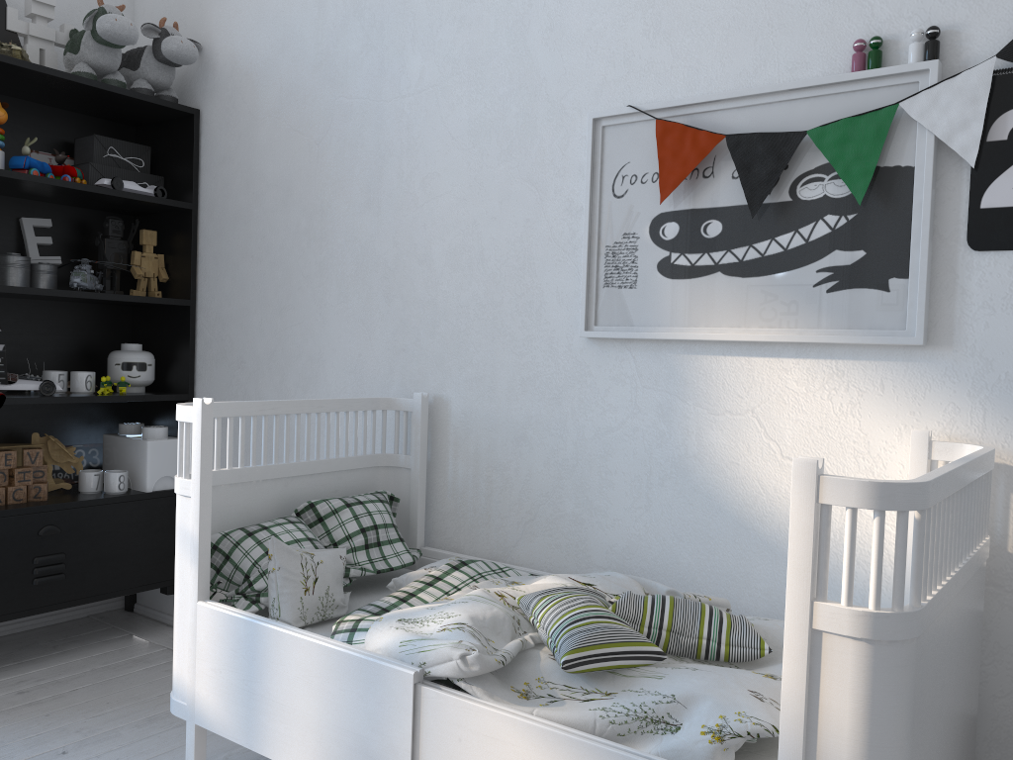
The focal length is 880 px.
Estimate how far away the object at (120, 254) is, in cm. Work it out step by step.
Edge pixels: (120, 217), (105, 291)
Actual size: about 24.1 cm
Apparent size = sqrt((120 - 105)^2 + (291 - 217)^2) = 76 px
Depth = focal length * actual size / apparent size = 880 * 24.1 / 76 = 279.1 cm
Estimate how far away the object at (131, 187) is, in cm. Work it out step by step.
Edge pixels: (96, 181), (167, 193)
Actual size: about 21.9 cm
Apparent size = sqrt((167 - 96)^2 + (193 - 181)^2) = 72 px
Depth = focal length * actual size / apparent size = 880 * 21.9 / 72 = 267.7 cm
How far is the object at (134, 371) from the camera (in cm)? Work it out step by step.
Edge pixels: (131, 343), (131, 393)
Actual size: about 16.2 cm
Apparent size = 393 - 343 = 50 px
Depth = focal length * actual size / apparent size = 880 * 16.2 / 50 = 285.1 cm
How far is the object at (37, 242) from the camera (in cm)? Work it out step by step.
Edge pixels: (34, 217), (46, 263)
Actual size: about 14.5 cm
Apparent size = sqrt((46 - 34)^2 + (263 - 217)^2) = 48 px
Depth = focal length * actual size / apparent size = 880 * 14.5 / 48 = 265.8 cm
